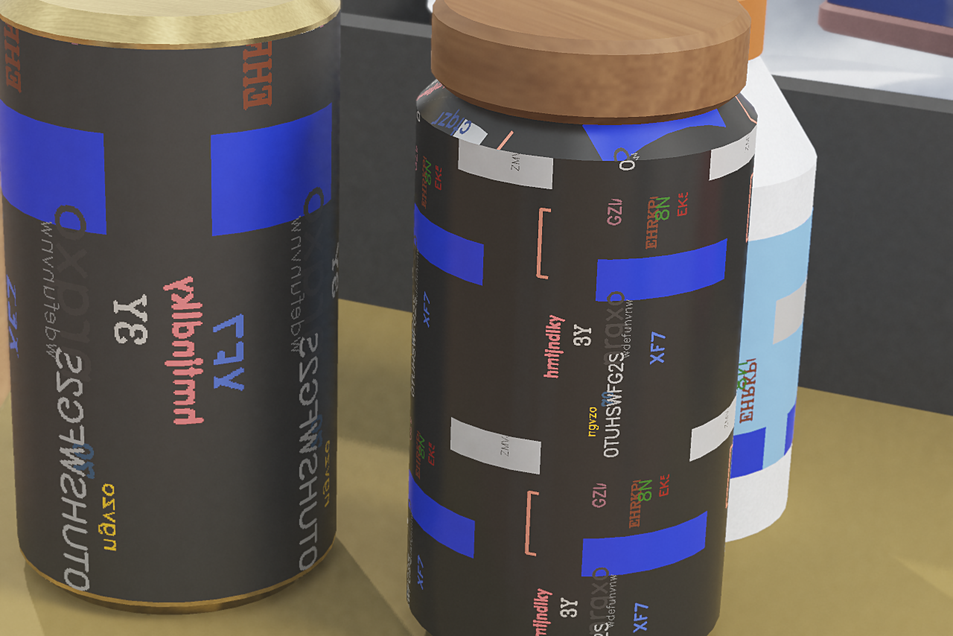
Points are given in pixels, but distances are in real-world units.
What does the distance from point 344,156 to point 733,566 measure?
176 mm

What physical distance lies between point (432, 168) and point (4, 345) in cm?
205.0

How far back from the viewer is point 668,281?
0.420 m

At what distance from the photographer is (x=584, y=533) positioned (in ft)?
1.425

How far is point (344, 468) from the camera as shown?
0.539 meters

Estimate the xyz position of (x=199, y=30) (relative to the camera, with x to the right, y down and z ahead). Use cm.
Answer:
(-5.0, -5.2, 42.9)

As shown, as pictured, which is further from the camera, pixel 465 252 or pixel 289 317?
pixel 289 317

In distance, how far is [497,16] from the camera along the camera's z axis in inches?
16.41

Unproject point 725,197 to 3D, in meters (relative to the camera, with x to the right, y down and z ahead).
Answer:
(0.044, -0.021, 0.422)

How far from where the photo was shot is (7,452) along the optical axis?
542mm

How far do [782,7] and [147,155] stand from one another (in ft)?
1.502

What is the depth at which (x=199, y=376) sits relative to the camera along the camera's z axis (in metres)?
0.452

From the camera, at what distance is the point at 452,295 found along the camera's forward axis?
0.429 metres

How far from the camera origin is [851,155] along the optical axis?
1.852 ft

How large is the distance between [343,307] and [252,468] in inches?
6.70

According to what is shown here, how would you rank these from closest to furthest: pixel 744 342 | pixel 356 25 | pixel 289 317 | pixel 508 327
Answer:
pixel 508 327
pixel 289 317
pixel 744 342
pixel 356 25

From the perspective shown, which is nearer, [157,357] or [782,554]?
[157,357]
